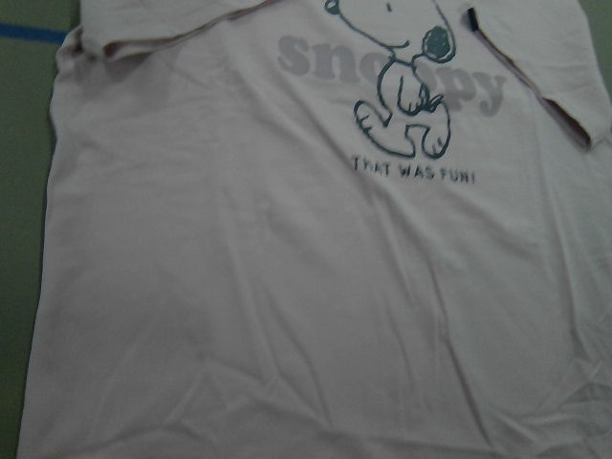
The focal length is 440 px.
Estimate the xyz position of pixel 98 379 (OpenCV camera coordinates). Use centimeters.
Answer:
(-12.0, 8.5, 25.7)

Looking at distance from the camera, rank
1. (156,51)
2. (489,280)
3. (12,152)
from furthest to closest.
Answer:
(489,280) > (156,51) > (12,152)

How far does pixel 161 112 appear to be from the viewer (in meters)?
0.308

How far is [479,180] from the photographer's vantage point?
38.1cm

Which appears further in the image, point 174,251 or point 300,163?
point 300,163

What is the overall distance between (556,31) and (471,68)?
13.7 centimetres

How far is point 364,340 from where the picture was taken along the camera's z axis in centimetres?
31.0

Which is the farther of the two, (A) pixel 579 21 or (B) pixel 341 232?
(A) pixel 579 21

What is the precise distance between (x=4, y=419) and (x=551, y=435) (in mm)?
367

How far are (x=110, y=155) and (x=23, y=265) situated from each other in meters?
0.084

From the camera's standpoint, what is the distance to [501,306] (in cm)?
35.4

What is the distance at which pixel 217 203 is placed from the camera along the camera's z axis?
0.301 m

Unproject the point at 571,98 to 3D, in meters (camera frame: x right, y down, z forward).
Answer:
(0.265, -0.133, 0.444)

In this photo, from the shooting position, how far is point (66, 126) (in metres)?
0.288

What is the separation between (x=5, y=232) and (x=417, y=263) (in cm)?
27.5

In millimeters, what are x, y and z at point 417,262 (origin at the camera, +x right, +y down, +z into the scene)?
(85, 23, 340)

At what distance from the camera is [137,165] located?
0.291 m

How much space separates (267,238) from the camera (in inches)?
12.09

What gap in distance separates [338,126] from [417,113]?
0.077 meters

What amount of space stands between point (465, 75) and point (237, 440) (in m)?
0.358

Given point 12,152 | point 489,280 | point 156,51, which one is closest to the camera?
point 12,152

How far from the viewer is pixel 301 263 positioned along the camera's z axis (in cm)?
31.1

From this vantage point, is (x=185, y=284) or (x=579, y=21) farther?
(x=579, y=21)
